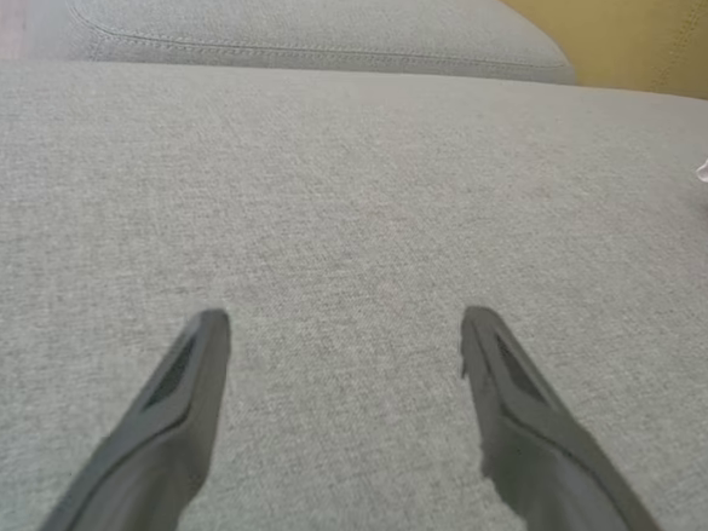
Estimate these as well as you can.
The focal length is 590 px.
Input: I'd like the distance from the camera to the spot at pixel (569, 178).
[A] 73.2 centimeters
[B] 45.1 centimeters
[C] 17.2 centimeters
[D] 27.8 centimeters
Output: D
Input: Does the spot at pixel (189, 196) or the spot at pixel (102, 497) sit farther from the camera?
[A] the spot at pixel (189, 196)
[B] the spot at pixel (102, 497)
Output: A
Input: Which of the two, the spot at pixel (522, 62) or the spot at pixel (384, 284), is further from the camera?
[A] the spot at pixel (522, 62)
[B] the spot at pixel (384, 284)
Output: A
